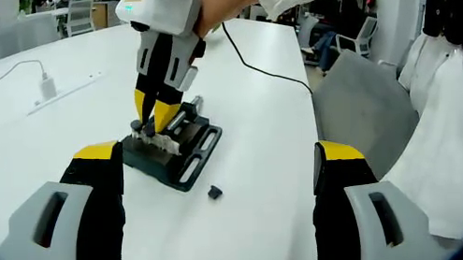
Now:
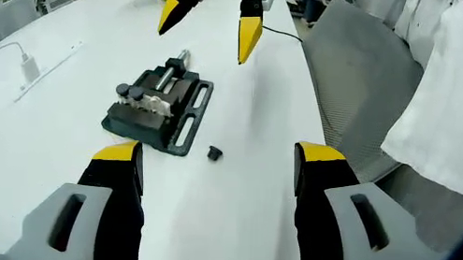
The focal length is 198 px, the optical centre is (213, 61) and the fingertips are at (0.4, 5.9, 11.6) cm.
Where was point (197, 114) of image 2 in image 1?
[204, 156]
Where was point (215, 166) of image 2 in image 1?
[215, 204]
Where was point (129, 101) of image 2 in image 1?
[141, 136]
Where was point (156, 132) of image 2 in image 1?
[163, 167]
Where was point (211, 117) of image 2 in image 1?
[216, 160]
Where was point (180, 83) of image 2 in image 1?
[191, 126]
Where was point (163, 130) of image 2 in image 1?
[169, 166]
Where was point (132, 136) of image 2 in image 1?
[140, 167]
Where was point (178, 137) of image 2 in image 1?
[183, 175]
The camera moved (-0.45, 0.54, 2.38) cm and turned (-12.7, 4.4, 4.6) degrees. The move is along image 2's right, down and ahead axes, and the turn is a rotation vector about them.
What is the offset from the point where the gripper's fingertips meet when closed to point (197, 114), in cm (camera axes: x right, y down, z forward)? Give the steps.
Match in image 1: (204, 156)
Lens distortion: small
Corrected for the turn = (204, 156) rotated by (12.7, -4.4, -4.6) degrees = (195, 108)
Disparity in y = 108 - 114 = -6 px, too small to triangulate
Estimated depth ≈ 27.6 cm
Right of the camera ≈ -2.3 cm
Down from the camera ≈ 7.7 cm
Offset = (right, down, depth) - fingertips = (-2.3, 7.7, 27.6) - (0.4, 5.9, 11.6) = (-2.7, 1.8, 16.0) cm
Would the fingertips close on that exact spot? no
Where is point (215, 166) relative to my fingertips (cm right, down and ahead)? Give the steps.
Match in image 1: (215, 204)
Lens distortion: too large to triangulate
Estimated depth ≈ 21.1 cm
Right of the camera ≈ 0.2 cm
Down from the camera ≈ 12.5 cm
Offset = (right, down, depth) - fingertips = (0.2, 12.5, 21.1) - (0.4, 5.9, 11.6) = (-0.2, 6.6, 9.5) cm
Would the fingertips close on that exact spot? no
